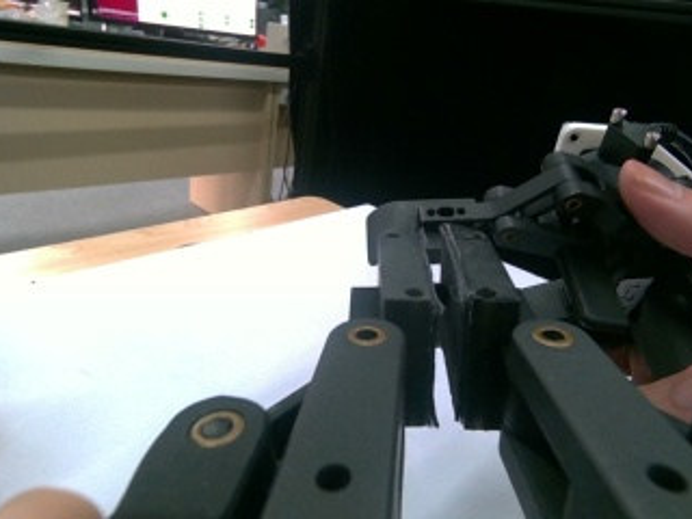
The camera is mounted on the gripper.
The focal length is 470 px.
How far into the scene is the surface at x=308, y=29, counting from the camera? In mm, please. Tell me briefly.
The surface at x=308, y=29 sits 1455 mm from the camera.

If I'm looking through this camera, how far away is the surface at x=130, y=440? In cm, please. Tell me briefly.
The depth of the surface at x=130, y=440 is 25.4 cm.

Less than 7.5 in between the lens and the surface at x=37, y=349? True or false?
false

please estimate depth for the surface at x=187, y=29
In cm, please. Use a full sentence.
Along the camera's viewing axis, the surface at x=187, y=29 is 190.0 cm out.

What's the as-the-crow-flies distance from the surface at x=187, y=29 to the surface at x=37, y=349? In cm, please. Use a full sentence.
In the real scene, the surface at x=187, y=29 and the surface at x=37, y=349 are separated by 191.3 cm, point to point.

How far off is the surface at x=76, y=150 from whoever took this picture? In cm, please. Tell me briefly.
The surface at x=76, y=150 sits 148.9 cm from the camera.

